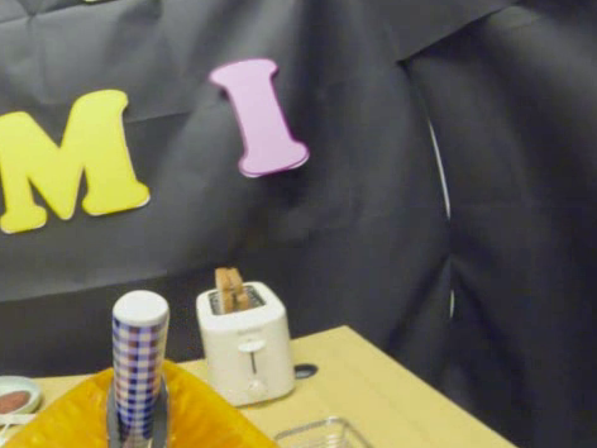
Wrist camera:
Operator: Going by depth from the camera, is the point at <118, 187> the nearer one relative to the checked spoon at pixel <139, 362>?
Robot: No.
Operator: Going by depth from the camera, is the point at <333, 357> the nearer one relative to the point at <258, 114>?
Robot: Yes.
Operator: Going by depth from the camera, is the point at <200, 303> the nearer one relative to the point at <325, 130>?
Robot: Yes.
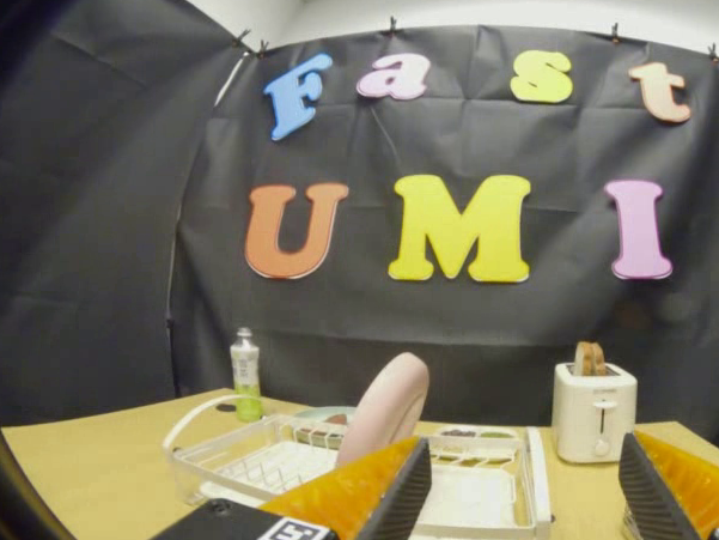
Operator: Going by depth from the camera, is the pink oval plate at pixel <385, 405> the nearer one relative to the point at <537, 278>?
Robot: Yes.
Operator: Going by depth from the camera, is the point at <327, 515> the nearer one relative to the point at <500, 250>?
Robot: Yes.
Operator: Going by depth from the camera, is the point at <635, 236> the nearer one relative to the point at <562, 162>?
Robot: Yes.
